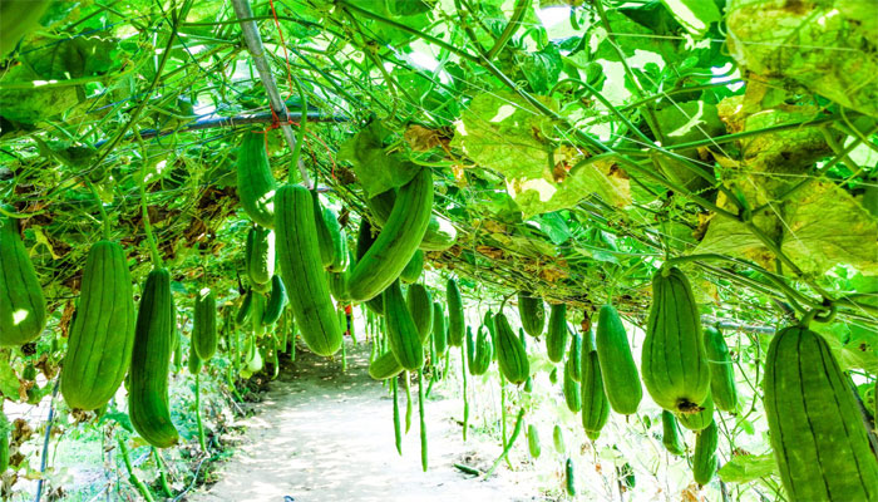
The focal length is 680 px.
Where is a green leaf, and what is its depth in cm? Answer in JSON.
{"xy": [529, 157], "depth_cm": 103.2}
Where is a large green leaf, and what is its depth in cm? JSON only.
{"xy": [376, 161], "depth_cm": 126.3}
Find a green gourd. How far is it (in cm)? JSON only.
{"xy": [153, 363], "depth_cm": 115.0}
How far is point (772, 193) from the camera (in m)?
0.924
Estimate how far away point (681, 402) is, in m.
1.057
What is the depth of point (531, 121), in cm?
98.1
